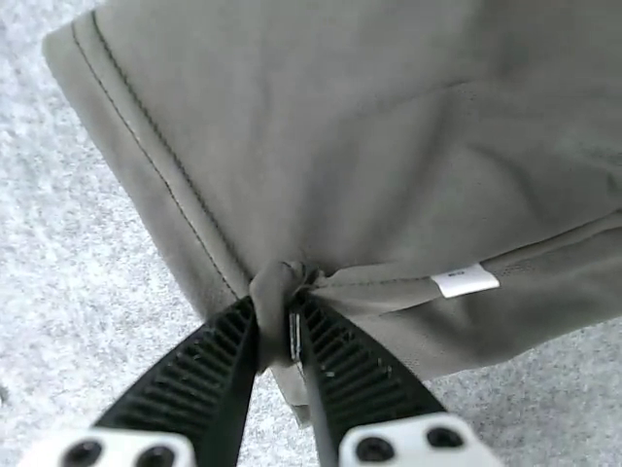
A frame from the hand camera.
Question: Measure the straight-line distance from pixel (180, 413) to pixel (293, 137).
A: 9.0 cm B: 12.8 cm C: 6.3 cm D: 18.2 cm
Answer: A

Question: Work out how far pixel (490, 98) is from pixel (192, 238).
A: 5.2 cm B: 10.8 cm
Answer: B

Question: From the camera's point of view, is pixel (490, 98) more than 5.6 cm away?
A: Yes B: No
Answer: A

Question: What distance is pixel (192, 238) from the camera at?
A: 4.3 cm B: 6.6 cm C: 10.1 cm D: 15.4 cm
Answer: D

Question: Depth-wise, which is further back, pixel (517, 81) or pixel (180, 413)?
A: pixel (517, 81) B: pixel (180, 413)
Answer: A

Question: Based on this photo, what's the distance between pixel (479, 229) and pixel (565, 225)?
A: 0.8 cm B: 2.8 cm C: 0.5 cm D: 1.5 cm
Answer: B

